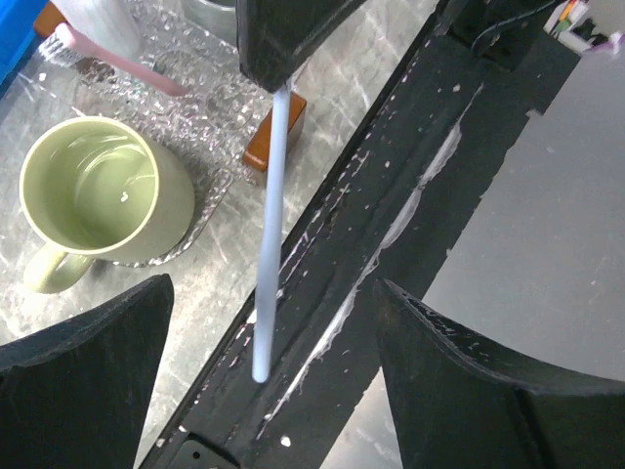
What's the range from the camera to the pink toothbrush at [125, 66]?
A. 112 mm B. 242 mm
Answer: B
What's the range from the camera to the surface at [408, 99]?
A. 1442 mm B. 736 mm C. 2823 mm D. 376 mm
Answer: D
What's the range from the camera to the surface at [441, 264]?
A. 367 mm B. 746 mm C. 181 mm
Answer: A
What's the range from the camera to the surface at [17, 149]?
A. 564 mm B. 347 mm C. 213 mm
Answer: B
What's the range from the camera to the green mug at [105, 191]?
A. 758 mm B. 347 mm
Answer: B
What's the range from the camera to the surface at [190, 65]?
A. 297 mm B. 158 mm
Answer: A
